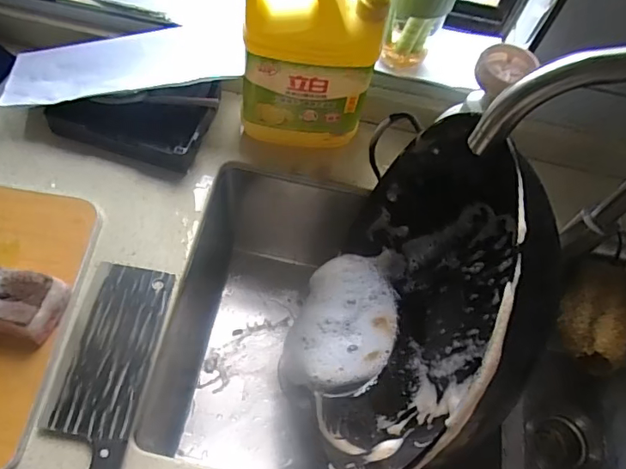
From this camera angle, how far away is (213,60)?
640 millimetres

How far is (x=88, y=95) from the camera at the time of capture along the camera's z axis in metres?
0.612

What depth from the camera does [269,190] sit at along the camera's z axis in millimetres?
849

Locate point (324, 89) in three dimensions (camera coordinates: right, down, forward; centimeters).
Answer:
(1.1, -15.9, 57.1)

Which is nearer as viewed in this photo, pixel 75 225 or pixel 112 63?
pixel 75 225

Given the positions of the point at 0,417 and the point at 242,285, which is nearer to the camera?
the point at 0,417

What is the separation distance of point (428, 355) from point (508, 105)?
0.988ft

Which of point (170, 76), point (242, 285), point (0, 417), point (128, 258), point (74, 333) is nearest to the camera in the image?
point (0, 417)

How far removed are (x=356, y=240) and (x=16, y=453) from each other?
43.7 cm

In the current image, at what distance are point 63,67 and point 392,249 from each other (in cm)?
47.1

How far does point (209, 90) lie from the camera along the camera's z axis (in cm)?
65.3

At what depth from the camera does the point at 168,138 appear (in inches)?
24.95

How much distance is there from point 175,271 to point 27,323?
0.521 feet

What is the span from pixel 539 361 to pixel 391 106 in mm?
452

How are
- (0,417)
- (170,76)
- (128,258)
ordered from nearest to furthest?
1. (0,417)
2. (128,258)
3. (170,76)

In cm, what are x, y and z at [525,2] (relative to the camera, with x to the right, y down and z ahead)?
(25.4, -27.8, 64.2)

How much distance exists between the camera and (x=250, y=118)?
63.2 centimetres

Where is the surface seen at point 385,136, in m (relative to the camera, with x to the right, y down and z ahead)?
(0.088, -0.121, 0.643)

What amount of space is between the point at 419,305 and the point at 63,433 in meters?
0.402

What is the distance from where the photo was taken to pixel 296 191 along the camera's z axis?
833 millimetres

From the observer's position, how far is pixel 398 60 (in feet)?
2.083

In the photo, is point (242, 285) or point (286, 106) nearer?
point (286, 106)

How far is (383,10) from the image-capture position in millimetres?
505
